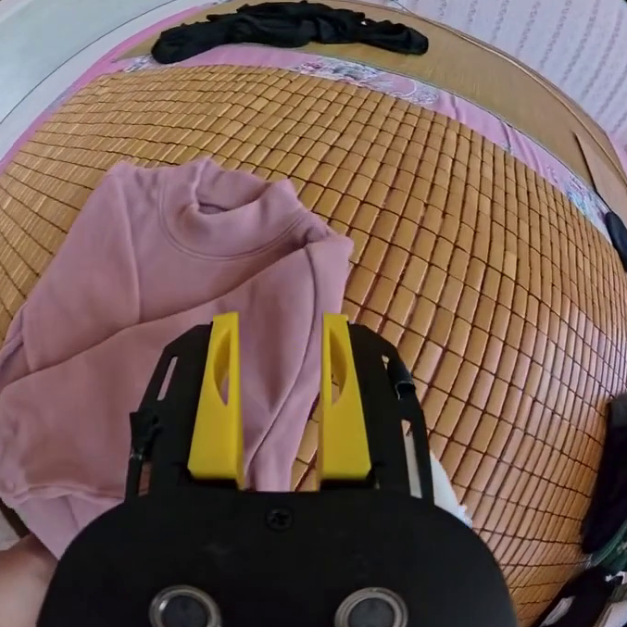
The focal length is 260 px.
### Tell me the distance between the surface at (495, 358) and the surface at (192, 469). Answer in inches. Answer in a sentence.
It's about 12.3 inches.

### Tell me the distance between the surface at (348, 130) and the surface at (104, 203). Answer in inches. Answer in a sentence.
It's about 14.4 inches.

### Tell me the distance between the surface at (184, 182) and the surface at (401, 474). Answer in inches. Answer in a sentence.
It's about 13.6 inches.

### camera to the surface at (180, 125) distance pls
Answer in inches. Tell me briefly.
13.0 inches or so.

